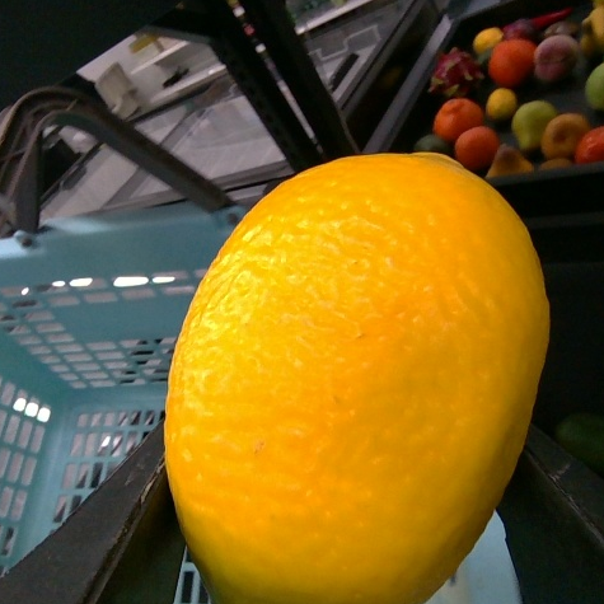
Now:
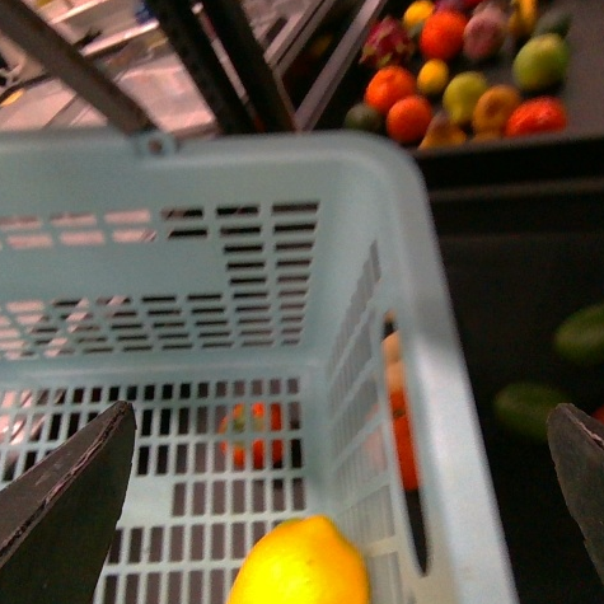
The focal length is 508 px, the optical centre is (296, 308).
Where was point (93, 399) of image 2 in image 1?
hidden
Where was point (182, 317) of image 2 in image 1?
hidden
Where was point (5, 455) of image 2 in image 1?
[112, 465]
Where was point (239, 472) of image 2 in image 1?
hidden
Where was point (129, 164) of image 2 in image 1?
[212, 236]
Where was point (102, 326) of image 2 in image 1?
hidden
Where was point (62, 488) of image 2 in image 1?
on the gripper
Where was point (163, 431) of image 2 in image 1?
hidden
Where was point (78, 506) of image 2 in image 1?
on the gripper
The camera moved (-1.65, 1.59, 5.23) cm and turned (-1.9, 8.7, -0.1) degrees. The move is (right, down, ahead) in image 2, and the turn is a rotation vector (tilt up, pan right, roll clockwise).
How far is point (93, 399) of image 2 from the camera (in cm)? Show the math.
In image 1: hidden, so can't triangulate
Depth ~ 40.6 cm
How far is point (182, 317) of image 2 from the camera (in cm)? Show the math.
In image 1: hidden, so can't triangulate
Depth ~ 34.3 cm
